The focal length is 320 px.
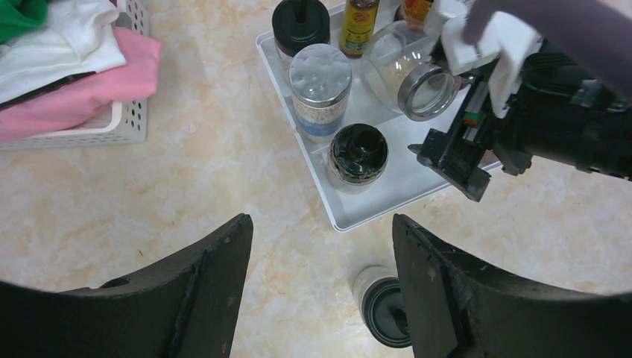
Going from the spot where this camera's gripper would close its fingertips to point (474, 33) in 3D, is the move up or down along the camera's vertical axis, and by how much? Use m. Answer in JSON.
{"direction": "up", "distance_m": 0.077}

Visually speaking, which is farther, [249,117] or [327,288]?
[249,117]

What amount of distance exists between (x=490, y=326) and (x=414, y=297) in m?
0.052

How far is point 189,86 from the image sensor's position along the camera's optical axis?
0.450 metres

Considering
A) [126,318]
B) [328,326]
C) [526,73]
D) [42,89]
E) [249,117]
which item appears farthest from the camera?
[249,117]

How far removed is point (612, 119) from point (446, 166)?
81 mm

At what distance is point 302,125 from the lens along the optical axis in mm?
373

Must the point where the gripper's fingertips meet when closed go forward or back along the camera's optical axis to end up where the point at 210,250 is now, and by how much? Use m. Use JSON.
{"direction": "back", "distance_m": 0.053}

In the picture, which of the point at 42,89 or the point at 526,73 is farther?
the point at 42,89

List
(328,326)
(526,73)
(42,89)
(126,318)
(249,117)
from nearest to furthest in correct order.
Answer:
(126,318)
(526,73)
(42,89)
(328,326)
(249,117)

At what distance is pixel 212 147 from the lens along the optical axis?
0.438 meters

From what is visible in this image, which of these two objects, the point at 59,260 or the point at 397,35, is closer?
the point at 397,35

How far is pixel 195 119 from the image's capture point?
44.3cm

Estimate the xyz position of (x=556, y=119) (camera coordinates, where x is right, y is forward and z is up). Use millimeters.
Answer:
(130, 176, 33)

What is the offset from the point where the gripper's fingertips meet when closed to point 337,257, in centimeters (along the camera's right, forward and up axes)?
(2.1, 26.8, -8.2)

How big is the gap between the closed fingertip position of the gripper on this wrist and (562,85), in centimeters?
15.1

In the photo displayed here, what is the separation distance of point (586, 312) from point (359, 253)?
382 mm

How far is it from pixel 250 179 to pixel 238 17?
0.238m

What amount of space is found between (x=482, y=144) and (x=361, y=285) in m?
0.236

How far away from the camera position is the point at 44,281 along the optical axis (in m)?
0.412

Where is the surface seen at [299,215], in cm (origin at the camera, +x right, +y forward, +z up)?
(-2.8, 42.5, -4.9)

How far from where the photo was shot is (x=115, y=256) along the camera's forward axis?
41.7cm

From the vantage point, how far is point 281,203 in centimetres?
42.7

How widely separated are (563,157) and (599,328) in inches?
6.96

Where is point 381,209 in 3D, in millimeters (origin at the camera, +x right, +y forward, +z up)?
(80, 425, -40)

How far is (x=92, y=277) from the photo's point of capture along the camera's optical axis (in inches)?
16.26

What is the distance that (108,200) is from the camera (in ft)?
1.402
